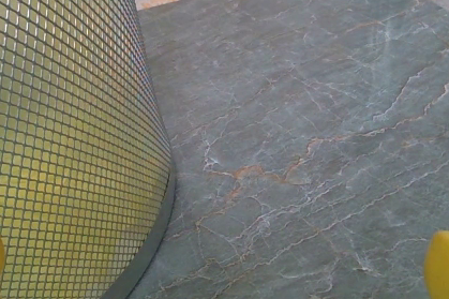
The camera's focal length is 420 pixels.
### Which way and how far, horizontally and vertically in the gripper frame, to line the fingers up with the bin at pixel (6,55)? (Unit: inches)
Left 2.4 in, up 1.2 in

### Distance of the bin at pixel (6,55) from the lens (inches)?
About 4.7 in

